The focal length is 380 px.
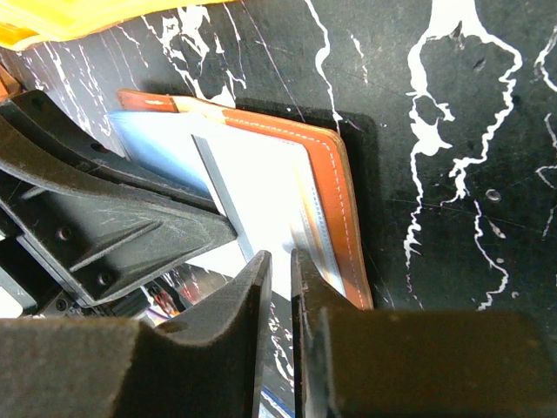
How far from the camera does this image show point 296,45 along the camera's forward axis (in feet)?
0.353

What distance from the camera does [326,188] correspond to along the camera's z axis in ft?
0.396

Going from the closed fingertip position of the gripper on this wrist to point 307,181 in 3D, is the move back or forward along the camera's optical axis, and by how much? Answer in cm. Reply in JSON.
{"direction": "back", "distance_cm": 2.4}

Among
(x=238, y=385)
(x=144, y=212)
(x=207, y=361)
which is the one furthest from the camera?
(x=144, y=212)

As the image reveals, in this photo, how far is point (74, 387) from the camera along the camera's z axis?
3.1cm

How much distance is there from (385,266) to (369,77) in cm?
6.6

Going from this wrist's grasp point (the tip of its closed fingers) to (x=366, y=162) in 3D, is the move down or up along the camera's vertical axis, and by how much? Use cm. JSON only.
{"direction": "up", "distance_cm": 3.3}

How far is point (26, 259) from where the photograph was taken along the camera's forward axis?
0.187 meters

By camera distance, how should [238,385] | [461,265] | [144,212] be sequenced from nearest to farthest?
1. [238,385]
2. [461,265]
3. [144,212]

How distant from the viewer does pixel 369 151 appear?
0.108m

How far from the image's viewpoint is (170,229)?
18.3 cm

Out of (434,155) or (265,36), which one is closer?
(434,155)

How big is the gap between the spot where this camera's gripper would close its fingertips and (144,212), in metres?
0.070

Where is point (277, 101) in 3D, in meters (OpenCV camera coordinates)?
(0.000, -0.036, 0.127)

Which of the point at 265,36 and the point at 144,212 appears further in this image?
the point at 144,212

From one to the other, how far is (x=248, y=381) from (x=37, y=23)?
139 mm

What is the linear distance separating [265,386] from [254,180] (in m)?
0.291

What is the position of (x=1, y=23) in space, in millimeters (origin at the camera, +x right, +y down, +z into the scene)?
(-144, -96, 204)

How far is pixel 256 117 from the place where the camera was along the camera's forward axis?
0.431 feet

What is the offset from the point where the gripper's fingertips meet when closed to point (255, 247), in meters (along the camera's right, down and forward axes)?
(-0.011, -0.001, 0.032)

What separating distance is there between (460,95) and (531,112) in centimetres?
1.4

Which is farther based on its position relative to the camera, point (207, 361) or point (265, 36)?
point (265, 36)

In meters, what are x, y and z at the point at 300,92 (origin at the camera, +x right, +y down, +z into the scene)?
(0.007, -0.036, 0.116)

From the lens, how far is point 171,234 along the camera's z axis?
0.184 metres

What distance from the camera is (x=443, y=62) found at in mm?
79

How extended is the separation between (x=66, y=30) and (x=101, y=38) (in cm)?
8.5

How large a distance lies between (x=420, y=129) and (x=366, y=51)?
0.076 feet
